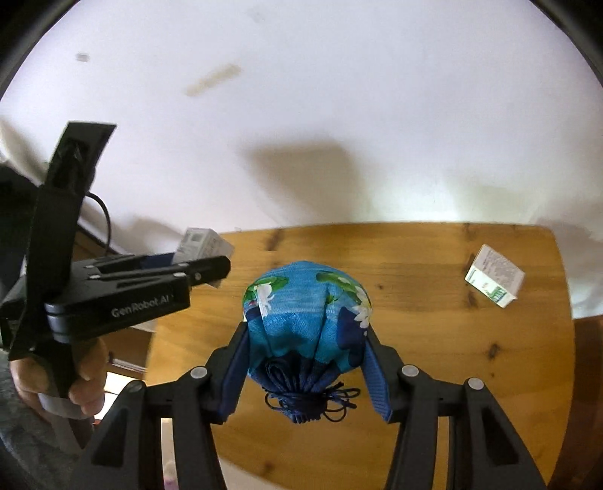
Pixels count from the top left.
Estimate the camera's range to the surface at 188,181. Reply in plain English.
Answer:
Its depth is about 30 cm.
i need the depth for the surface at 172,166
Reply in plain English.
Answer:
It's about 27 cm away.
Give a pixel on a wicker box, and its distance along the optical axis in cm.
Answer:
There isn't a wicker box in this view.
Find the blue drawstring pouch. Give the pixel, then the depth in cm.
Answer:
307,328, 10 cm
